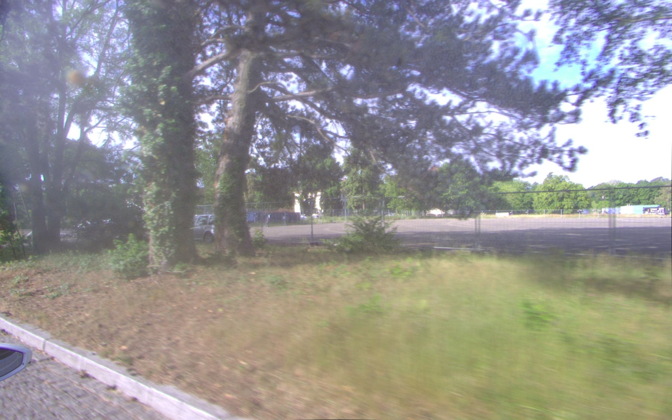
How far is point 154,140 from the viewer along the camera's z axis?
610 cm

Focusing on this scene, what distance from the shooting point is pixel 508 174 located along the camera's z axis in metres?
9.09

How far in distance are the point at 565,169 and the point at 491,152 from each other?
1.75 meters

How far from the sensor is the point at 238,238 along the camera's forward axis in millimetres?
8618

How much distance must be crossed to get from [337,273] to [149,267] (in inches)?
137

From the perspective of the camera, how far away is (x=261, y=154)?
59.6 feet

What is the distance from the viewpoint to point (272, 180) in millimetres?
15936

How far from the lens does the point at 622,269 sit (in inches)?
228

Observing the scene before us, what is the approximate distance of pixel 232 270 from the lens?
664 centimetres

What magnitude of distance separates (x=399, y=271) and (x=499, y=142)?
4759 mm

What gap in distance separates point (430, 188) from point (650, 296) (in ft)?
20.4

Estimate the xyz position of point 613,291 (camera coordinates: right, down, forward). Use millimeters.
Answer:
(4112, 1071, 5108)

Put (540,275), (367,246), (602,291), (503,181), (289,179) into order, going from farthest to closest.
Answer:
1. (289,179)
2. (367,246)
3. (503,181)
4. (540,275)
5. (602,291)

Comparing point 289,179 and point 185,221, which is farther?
point 289,179

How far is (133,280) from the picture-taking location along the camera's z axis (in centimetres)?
625

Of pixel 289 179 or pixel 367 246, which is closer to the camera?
pixel 367 246

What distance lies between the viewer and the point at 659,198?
8752 mm

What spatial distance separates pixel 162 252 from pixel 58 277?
2.41 metres

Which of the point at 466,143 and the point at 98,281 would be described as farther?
the point at 466,143

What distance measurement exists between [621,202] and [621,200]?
7 centimetres

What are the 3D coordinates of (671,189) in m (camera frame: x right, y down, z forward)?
(8.42, -0.66, 8.63)

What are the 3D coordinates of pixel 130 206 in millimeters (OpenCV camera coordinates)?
(-8017, -384, 13376)

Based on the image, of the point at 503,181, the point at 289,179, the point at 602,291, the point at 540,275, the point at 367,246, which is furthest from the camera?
the point at 289,179
